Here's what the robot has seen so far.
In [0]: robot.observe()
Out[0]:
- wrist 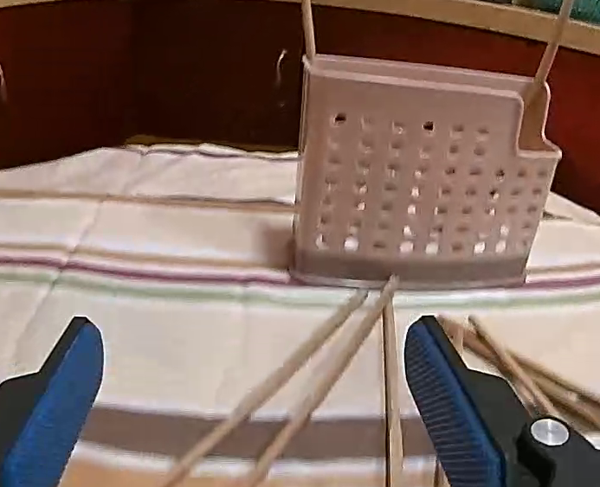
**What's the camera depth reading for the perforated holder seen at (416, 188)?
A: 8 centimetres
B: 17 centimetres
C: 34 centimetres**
C

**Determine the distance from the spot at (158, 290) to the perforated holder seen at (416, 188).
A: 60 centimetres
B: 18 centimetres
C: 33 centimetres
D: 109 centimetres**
B

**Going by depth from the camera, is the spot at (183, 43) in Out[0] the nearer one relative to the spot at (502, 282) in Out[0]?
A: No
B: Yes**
A

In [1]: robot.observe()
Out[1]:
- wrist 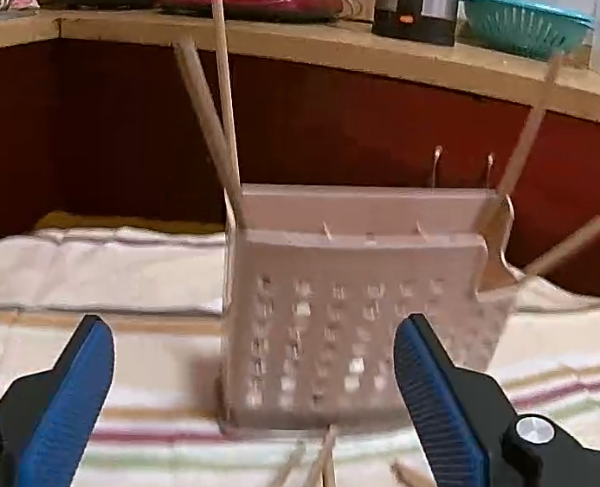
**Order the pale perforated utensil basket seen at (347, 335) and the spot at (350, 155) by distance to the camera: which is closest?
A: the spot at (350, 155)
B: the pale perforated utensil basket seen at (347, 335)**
B

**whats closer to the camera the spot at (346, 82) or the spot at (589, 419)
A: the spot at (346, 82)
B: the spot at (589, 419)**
B

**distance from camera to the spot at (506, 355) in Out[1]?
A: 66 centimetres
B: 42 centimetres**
B

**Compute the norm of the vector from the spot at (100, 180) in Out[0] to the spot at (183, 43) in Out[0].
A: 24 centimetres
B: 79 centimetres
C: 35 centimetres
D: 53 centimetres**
D

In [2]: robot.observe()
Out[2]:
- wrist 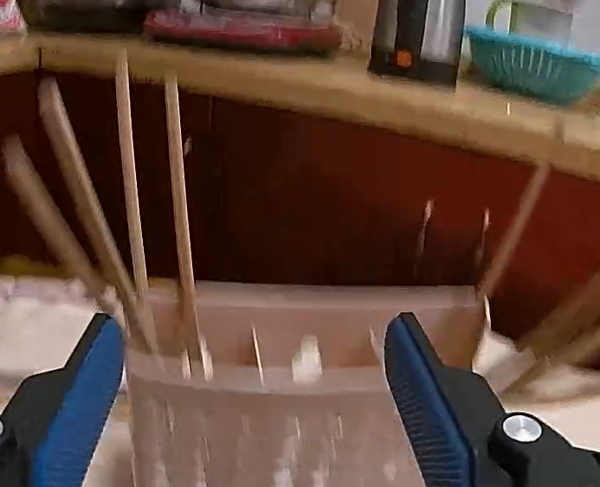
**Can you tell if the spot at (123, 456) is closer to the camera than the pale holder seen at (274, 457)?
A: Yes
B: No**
B

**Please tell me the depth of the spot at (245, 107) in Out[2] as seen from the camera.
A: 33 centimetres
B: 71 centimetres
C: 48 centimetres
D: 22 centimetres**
B

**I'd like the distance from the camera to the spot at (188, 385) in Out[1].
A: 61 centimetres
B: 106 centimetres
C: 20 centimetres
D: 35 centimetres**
D

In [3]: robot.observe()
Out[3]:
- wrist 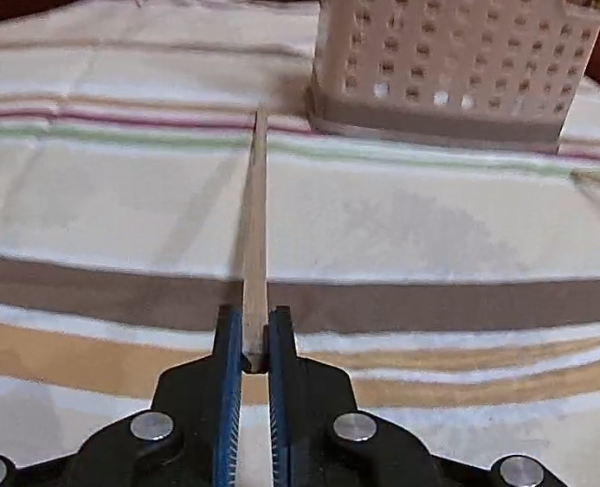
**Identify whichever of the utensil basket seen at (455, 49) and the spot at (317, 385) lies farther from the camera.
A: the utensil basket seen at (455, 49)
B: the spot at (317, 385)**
A

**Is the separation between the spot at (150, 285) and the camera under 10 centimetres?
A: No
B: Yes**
A

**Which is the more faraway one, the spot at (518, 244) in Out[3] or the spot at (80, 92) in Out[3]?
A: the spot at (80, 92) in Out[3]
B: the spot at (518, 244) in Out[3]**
A

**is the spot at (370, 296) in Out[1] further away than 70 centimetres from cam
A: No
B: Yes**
A

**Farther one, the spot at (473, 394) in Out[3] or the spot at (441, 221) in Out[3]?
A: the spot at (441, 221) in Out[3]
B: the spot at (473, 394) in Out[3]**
A

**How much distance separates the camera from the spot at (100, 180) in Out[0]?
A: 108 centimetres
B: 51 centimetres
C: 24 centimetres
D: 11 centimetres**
B

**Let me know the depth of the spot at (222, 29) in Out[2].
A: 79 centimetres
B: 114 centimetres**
A

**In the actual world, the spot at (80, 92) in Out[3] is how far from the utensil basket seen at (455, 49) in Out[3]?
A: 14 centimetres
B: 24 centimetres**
B

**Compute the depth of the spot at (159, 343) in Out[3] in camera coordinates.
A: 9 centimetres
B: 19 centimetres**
B

